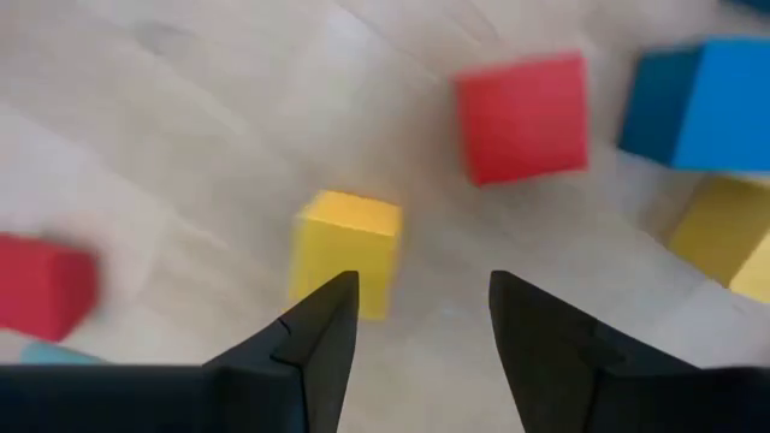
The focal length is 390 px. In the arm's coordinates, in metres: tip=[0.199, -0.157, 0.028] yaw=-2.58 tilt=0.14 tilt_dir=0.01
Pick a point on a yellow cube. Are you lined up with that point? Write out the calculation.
Yellow cube: pixel (348, 245)
Where the gripper would land: (426, 242)
Gap right in the picture ≈ -0.023 m
Gap up in the picture ≈ 0.009 m
Picture right, in the arm's axes = (cos(yaw), sin(yaw)) = (cos(-2.58), sin(-2.58)) = (-0.846, -0.533)
Picture up, in the arm's axes = (-sin(yaw), cos(yaw)) = (0.533, -0.846)
Move = gap right * picture right + gap up * picture up = -0.023 * (-0.846, -0.533) + 0.009 * (0.533, -0.846) = (0.024, 0.005) m
Target = tip + move = (0.199, -0.157) + (0.024, 0.005) = (0.223, -0.152) m
Length of the move = sqrt(0.024^2 + 0.005^2) = 0.025 m
Lined up (within 0.02 m)? 0.025 >= 0.02, so no
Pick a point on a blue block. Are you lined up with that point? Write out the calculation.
Blue block: pixel (705, 102)
Where the gripper would land: (426, 242)
Gap right in the picture ≈ 0.066 m
Gap up in the picture ≈ 0.050 m
Picture right, in the arm's axes = (cos(yaw), sin(yaw)) = (cos(-2.58), sin(-2.58)) = (-0.846, -0.533)
Picture up, in the arm's axes = (-sin(yaw), cos(yaw)) = (0.533, -0.846)
Move = gap right * picture right + gap up * picture up = 0.066 * (-0.846, -0.533) + 0.050 * (0.533, -0.846) = (-0.029, -0.077) m
Target = tip + move = (0.199, -0.157) + (-0.029, -0.077) = (0.170, -0.234) m
Length of the move = sqrt((-0.029)^2 + (-0.077)^2) = 0.082 m
Lined up (within 0.02 m)? 0.082 >= 0.02, so no
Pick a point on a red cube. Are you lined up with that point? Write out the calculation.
Red cube: pixel (523, 114)
Where the gripper would land: (426, 242)
Gap right in the picture ≈ 0.023 m
Gap up in the picture ≈ 0.047 m
Picture right, in the arm's axes = (cos(yaw), sin(yaw)) = (cos(-2.58), sin(-2.58)) = (-0.846, -0.533)
Picture up, in the arm's axes = (-sin(yaw), cos(yaw)) = (0.533, -0.846)
Move = gap right * picture right + gap up * picture up = 0.023 * (-0.846, -0.533) + 0.047 * (0.533, -0.846) = (0.006, -0.052) m
Target = tip + move = (0.199, -0.157) + (0.006, -0.052) = (0.205, -0.209) m
Length of the move = sqrt(0.006^2 + (-0.052)^2) = 0.052 m
Lined up (within 0.02 m)? 0.052 >= 0.02, so no
